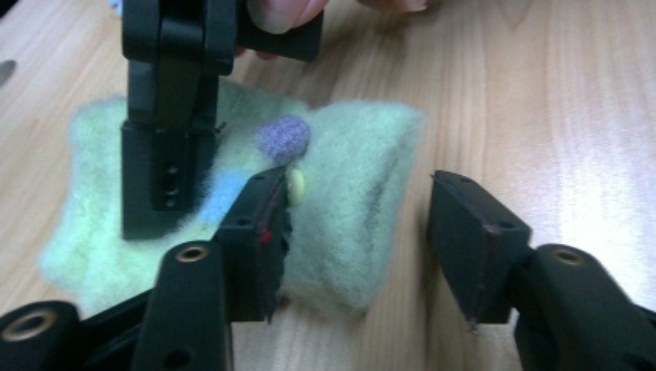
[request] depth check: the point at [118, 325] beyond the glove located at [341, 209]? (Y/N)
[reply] N
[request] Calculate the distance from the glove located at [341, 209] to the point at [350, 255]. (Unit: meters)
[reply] ~0.012 m
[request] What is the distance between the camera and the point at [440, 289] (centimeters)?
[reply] ~10.1 cm
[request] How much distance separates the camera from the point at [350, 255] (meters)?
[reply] ~0.084 m
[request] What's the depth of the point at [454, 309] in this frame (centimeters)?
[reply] ~9.7 cm
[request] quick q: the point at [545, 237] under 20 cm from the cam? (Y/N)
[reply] Y
